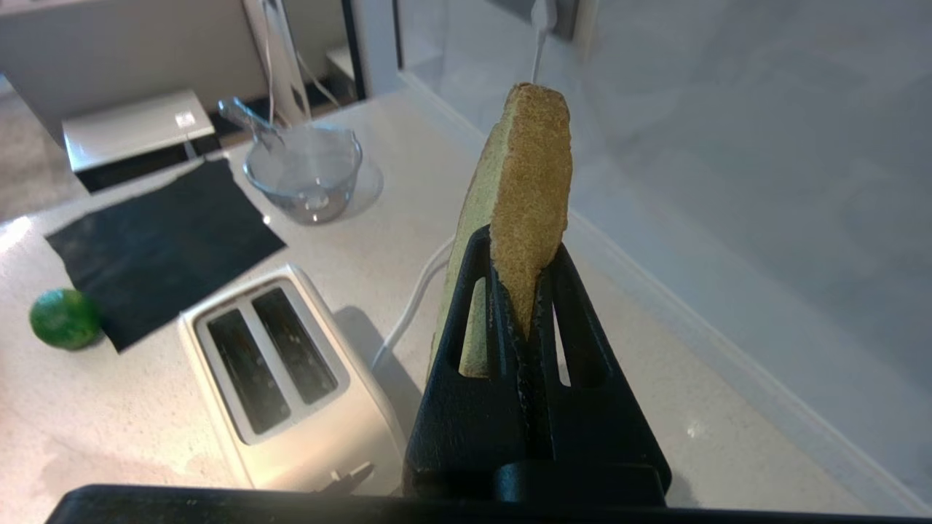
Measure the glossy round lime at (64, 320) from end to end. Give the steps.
Physical size ≈ 8.0 cm
Endpoints: (56, 289), (73, 351)
Apparent size = √((73 - 56)² + (351 - 289)²) = 64 px
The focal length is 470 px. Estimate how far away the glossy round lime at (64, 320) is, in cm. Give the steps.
Distance = focal length · physical size / apparent size = 470 · 8.0 / 64 = 58.8 cm
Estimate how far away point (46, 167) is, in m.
2.181
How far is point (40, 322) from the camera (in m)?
0.560
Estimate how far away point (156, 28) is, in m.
1.881
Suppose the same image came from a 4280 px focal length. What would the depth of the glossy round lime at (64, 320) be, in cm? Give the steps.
Distance = focal length · physical size / apparent size = 4280 · 8.0 / 64 = 535.0 cm
